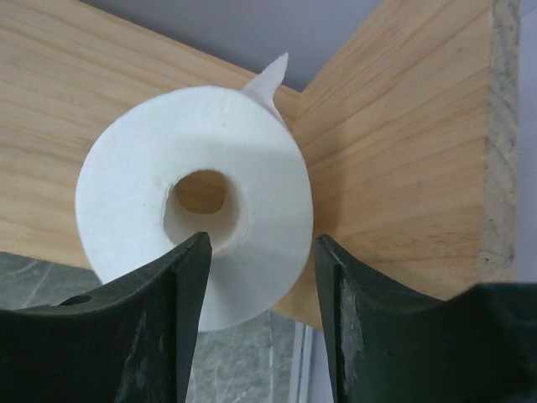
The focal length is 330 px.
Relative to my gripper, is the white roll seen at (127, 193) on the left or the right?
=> left
